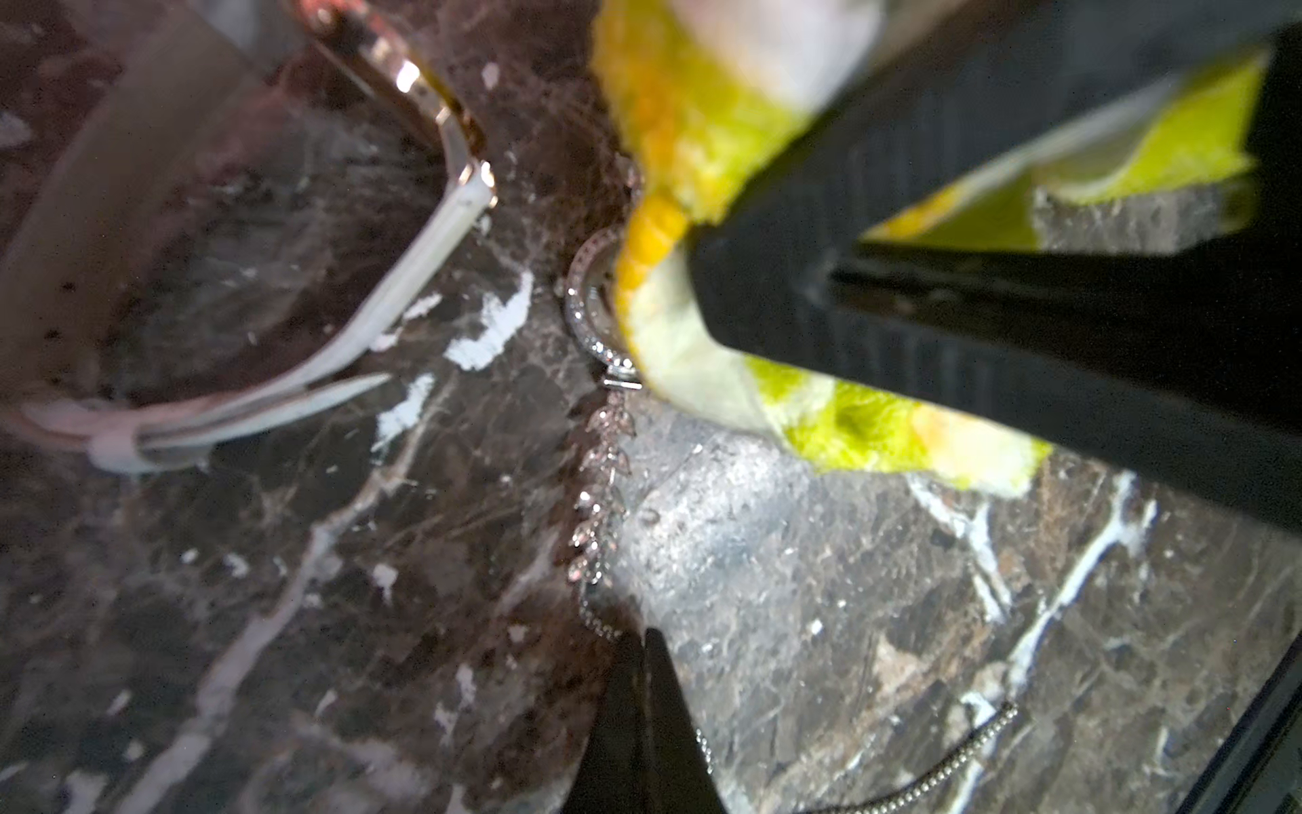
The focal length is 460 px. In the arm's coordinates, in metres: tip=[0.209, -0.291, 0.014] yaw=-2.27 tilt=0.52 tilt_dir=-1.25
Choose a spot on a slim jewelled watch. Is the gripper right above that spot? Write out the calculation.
Slim jewelled watch: pixel (588, 310)
Where the gripper would land: (636, 644)
Offset right in the picture: about -0.011 m
Offset up in the picture: about 0.066 m
Picture right, in the arm's axes = (cos(yaw), sin(yaw)) = (cos(-2.27), sin(-2.27)) = (-0.644, -0.765)
Picture up, in the arm's axes = (-sin(yaw), cos(yaw)) = (0.765, -0.644)
Move = offset right * picture right + offset up * picture up = -0.011 * (-0.644, -0.765) + 0.066 * (0.765, -0.644) = (0.058, -0.034) m
Goal = tip + move = (0.209, -0.291) + (0.058, -0.034) = (0.267, -0.325) m
Length of the move = sqrt(0.058^2 + (-0.034)^2) = 0.067 m
Lined up (within 0.02 m)? 0.067 >= 0.02, so no
